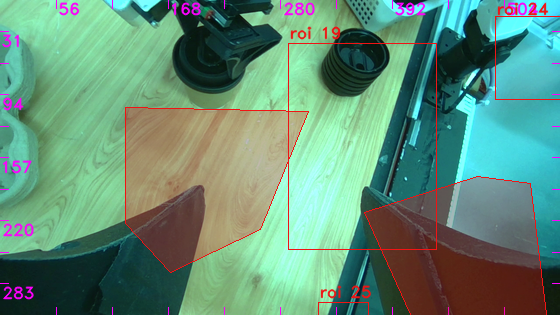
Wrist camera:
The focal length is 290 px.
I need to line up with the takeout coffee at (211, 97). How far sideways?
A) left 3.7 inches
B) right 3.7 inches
A
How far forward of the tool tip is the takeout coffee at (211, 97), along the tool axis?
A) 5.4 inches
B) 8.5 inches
B
